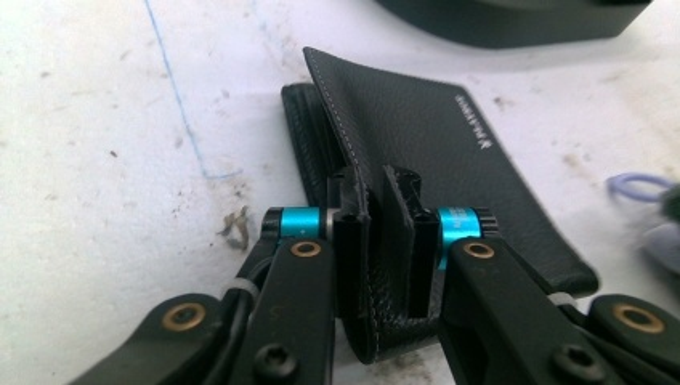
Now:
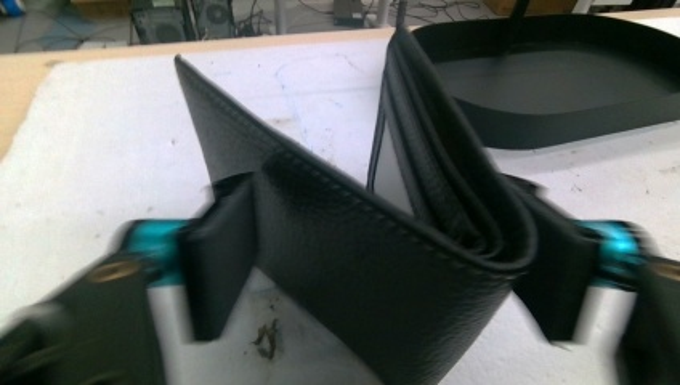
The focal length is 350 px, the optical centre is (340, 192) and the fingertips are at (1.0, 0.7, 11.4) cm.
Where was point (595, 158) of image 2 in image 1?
[549, 63]
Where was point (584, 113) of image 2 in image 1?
[547, 14]
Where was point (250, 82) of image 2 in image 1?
out of view
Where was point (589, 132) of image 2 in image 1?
[544, 38]
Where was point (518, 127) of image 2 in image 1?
[484, 23]
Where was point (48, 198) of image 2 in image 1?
out of view
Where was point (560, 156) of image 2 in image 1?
[518, 59]
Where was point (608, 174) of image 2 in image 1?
[559, 79]
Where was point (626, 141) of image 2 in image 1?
[572, 52]
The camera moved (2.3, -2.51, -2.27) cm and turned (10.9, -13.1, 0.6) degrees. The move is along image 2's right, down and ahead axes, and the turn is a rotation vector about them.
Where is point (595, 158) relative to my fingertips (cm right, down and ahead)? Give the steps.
In image 1: (549, 63)
Lens distortion: small
Without the rotation = (549, 63) rotated by (-10.9, 13.1, -0.6) degrees = (659, 116)
Disparity in x = 659 − 595 = 64 px
Pixels from centre = 659 − 340 = 319 px
Depth = (focal length × move right − pixels from centre × move ahead) / disparity = (350 × 2.3 − 319 × (-2.27)) / 64 = (805 − (-724.13)) / 64 = 1529.13 / 64 = 23.9 cm
Right of the camera ≈ 17.7 cm
Down from the camera ≈ -2.4 cm
Offset = (right, down, depth) − fingertips = (17.7, -2.4, 23.9) − (1.0, 0.7, 11.4) = (16.7, -3.1, 12.5) cm
Would the fingertips close on that exact spot? no
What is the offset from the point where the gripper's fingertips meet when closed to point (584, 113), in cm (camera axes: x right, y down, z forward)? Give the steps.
In image 1: (547, 14)
Lens distortion: small
Without the rotation = (547, 14) rotated by (-10.9, 13.1, -0.6) degrees = (648, 66)
Disparity in x = 648 − 584 = 64 px
Pixels from centre = 648 − 340 = 308 px
Depth = (focal length × move right − pixels from centre × move ahead) / disparity = (350 × 2.3 − 308 × (-2.27)) / 64 = (805 − (-699.16)) / 64 = 1504.16 / 64 = 23.5 cm
Right of the camera ≈ 16.6 cm
Down from the camera ≈ -5.4 cm
Offset = (right, down, depth) − fingertips = (16.6, -5.4, 23.5) − (1.0, 0.7, 11.4) = (15.6, -6.1, 12.1) cm
Would the fingertips close on that exact spot? no
